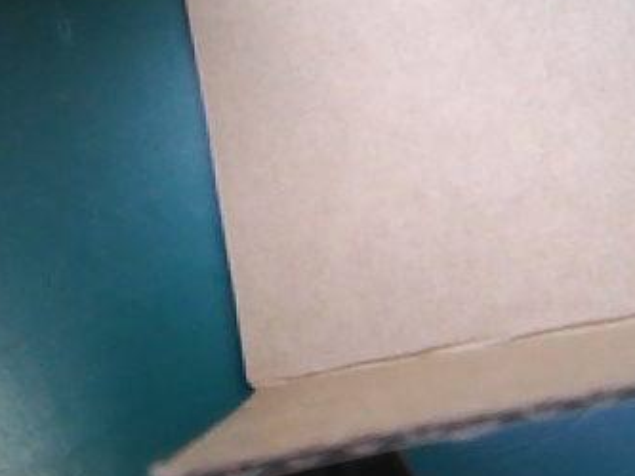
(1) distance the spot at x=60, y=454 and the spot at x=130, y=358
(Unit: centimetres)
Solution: 2.1 centimetres
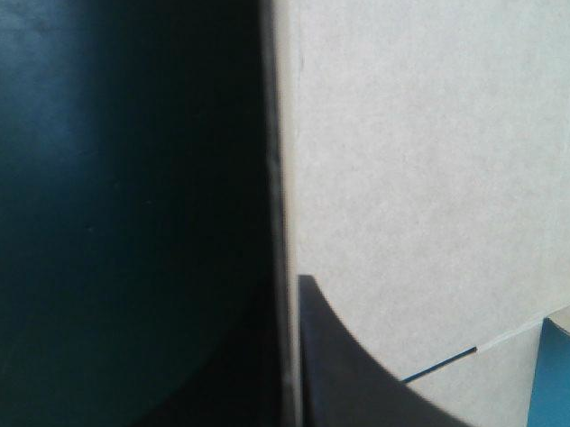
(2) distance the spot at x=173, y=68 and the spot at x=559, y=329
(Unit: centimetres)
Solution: 26.3 centimetres
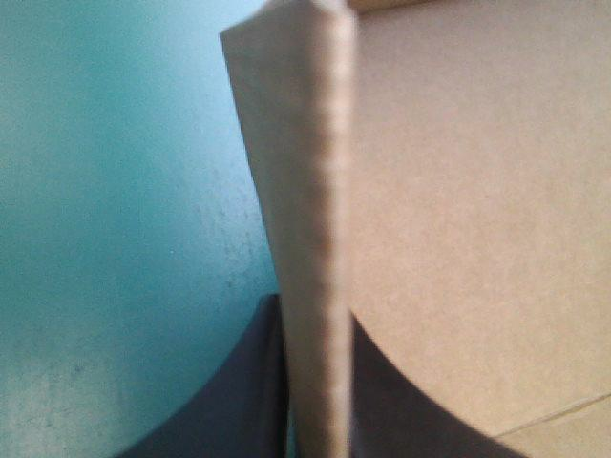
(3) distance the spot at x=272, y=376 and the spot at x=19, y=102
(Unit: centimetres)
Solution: 35.2 centimetres
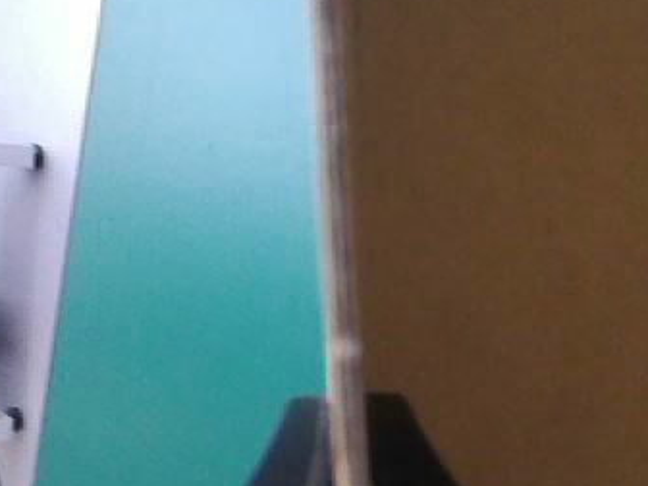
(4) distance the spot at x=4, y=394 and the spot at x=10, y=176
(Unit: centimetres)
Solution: 43.0 centimetres
